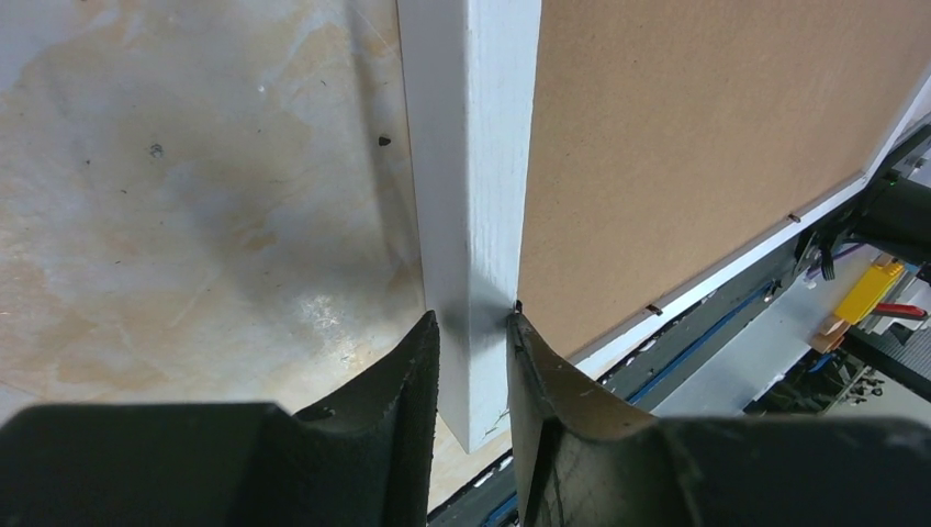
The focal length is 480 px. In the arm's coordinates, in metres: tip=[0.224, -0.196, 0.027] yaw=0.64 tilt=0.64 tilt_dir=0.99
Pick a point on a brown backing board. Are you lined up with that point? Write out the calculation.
Brown backing board: pixel (719, 103)
Spot straight below the gripper: (473, 325)
Gap right in the picture: about 0.124 m
Gap up in the picture: about 0.043 m
Picture right, in the arm's axes = (cos(yaw), sin(yaw)) = (cos(0.64), sin(0.64)) = (0.802, 0.597)
Picture up, in the arm's axes = (-sin(yaw), cos(yaw)) = (-0.597, 0.802)
Move = gap right * picture right + gap up * picture up = 0.124 * (0.802, 0.597) + 0.043 * (-0.597, 0.802) = (0.074, 0.109) m
Goal = tip + move = (0.224, -0.196) + (0.074, 0.109) = (0.298, -0.087) m
Length of the move = sqrt(0.074^2 + 0.109^2) = 0.132 m
Lined up (within 0.02 m)? 0.132 >= 0.02, so no
